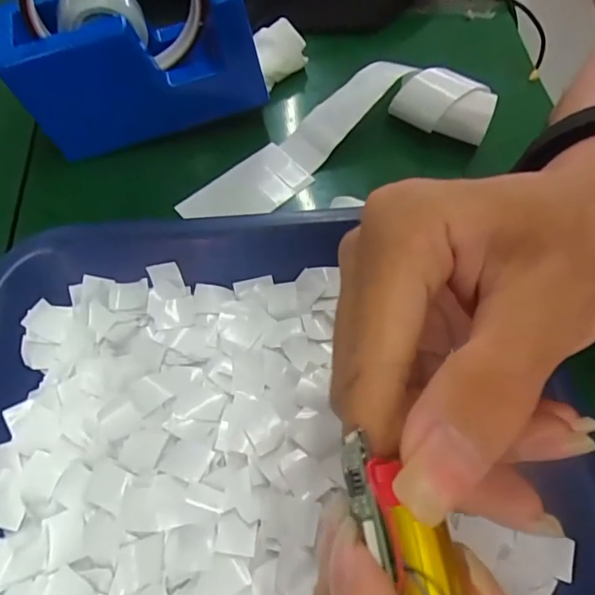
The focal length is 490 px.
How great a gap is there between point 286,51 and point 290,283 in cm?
16.7

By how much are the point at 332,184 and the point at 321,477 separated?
0.173 m

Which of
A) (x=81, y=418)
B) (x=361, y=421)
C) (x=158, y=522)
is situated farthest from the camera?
(x=81, y=418)

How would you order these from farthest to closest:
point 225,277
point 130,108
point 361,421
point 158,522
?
point 130,108, point 225,277, point 158,522, point 361,421

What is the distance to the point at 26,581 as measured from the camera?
0.185 m

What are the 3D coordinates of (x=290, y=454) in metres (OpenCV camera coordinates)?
(-0.003, 0.064, 0.205)

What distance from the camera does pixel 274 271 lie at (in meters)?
0.247

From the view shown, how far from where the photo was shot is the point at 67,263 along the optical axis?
23.5 cm

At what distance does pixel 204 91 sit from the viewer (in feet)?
0.906

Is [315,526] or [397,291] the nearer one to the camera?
[397,291]

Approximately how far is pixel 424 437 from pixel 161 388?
14.7 cm

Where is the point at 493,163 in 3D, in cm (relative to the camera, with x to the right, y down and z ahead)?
(12.5, -8.6, 30.6)

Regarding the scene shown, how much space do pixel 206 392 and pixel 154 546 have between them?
62 mm

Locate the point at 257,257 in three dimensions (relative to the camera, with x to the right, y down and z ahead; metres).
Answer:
(-0.020, -0.020, 0.243)

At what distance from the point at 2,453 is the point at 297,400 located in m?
0.123

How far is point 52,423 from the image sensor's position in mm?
213

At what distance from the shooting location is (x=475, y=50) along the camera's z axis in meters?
0.381

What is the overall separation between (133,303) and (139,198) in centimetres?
10.0

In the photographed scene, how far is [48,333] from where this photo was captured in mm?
231

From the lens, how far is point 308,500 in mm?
197

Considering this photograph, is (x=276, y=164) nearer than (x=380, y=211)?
No

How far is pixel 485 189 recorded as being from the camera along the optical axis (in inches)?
5.20

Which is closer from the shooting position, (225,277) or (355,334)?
(355,334)
